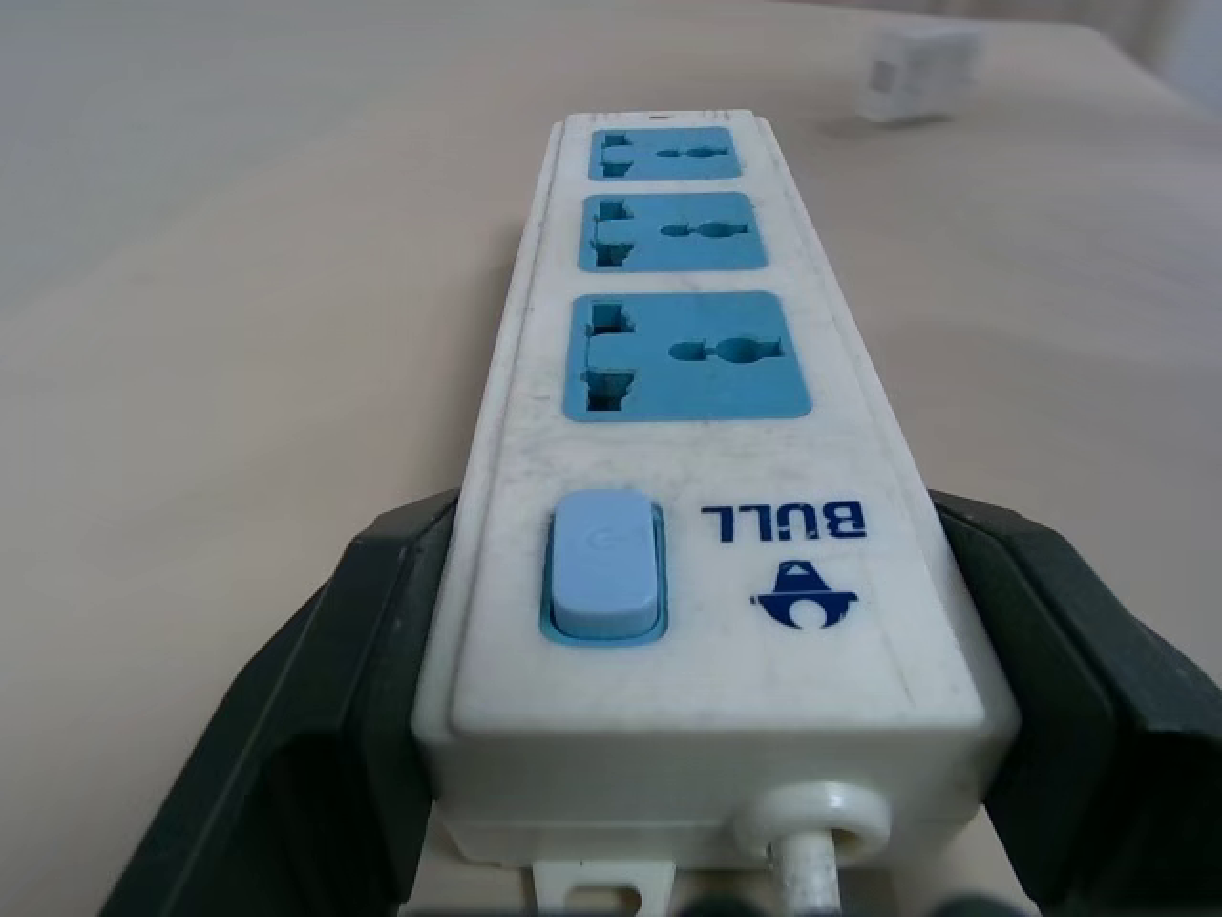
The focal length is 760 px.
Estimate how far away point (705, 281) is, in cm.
12.6
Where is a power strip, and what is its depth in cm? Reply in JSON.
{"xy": [692, 461], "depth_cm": 9.2}
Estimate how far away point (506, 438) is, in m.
0.097
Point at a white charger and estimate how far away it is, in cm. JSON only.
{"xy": [917, 73], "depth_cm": 29.7}
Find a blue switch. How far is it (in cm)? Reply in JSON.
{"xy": [606, 562], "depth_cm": 7.7}
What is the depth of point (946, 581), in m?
0.078
